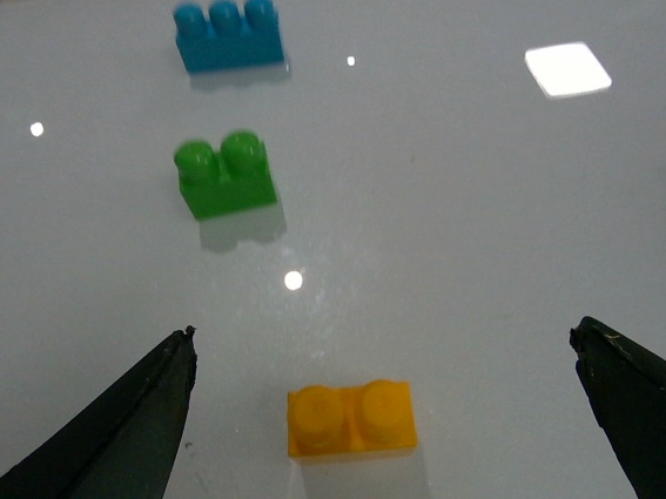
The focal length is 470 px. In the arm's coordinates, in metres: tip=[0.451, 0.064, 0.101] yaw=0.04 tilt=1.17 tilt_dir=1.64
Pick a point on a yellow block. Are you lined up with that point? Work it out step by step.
Yellow block: at (352, 417)
Where the gripper would land if lowered vertically: (360, 458)
Gap right in the picture ≈ -0.003 m
Gap up in the picture ≈ 0.015 m
Picture right, in the arm's axes = (cos(yaw), sin(yaw)) = (cos(0.04), sin(0.04)) = (0.999, 0.040)
Picture up, in the arm's axes = (-sin(yaw), cos(yaw)) = (-0.040, 0.999)
Move = gap right * picture right + gap up * picture up = -0.003 * (0.999, 0.040) + 0.015 * (-0.040, 0.999) = (-0.004, 0.015) m
Target = tip + move = (0.451, 0.064) + (-0.004, 0.015) = (0.447, 0.079) m
Length of the move = sqrt((-0.004)^2 + 0.015^2) = 0.016 m
Lined up (within 0.02 m)? 0.016 < 0.02, so yes
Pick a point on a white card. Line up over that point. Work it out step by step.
White card: at (566, 69)
Where the gripper would land if lowered vertically: (360, 458)
Gap right in the picture ≈ 0.196 m
Gap up in the picture ≈ 0.324 m
Picture right, in the arm's axes = (cos(yaw), sin(yaw)) = (cos(0.04), sin(0.04)) = (0.999, 0.040)
Picture up, in the arm's axes = (-sin(yaw), cos(yaw)) = (-0.040, 0.999)
Move = gap right * picture right + gap up * picture up = 0.196 * (0.999, 0.040) + 0.324 * (-0.040, 0.999) = (0.183, 0.332) m
Target = tip + move = (0.451, 0.064) + (0.183, 0.332) = (0.634, 0.396) m
Length of the move = sqrt(0.183^2 + 0.332^2) = 0.379 m
Lined up already (within 0.02 m)? 0.379 >= 0.02, so no
